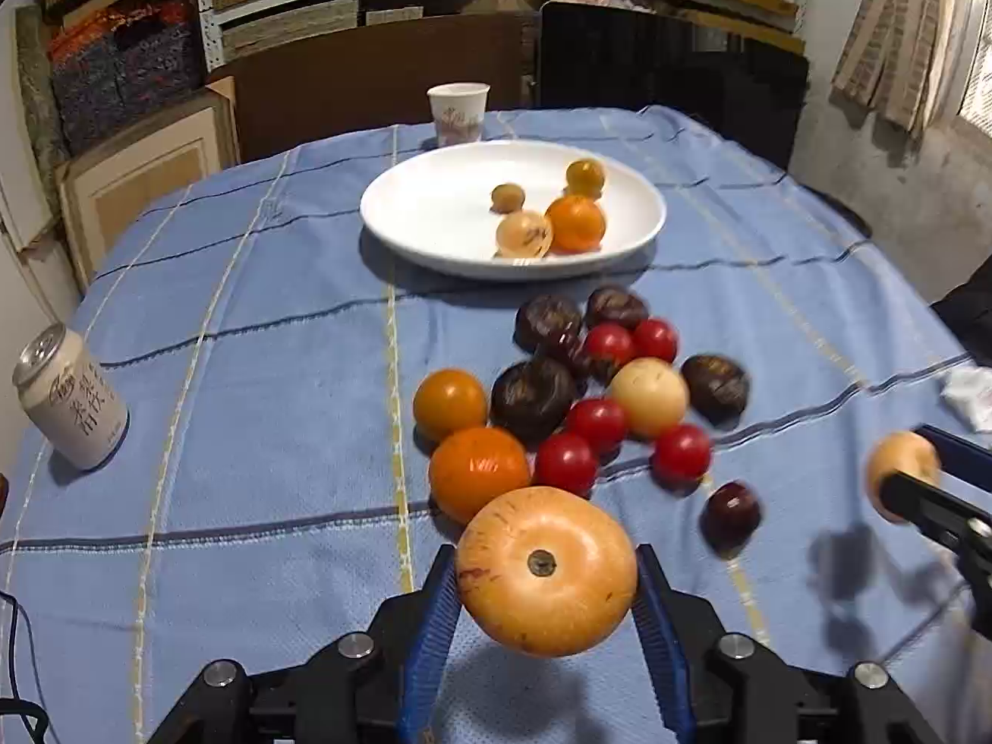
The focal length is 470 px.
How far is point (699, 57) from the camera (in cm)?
99.9
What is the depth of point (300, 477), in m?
0.221
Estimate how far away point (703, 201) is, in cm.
43.8
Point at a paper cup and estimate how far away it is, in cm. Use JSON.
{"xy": [456, 105], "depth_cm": 42.2}
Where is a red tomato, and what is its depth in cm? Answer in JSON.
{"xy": [565, 465], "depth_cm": 21.0}
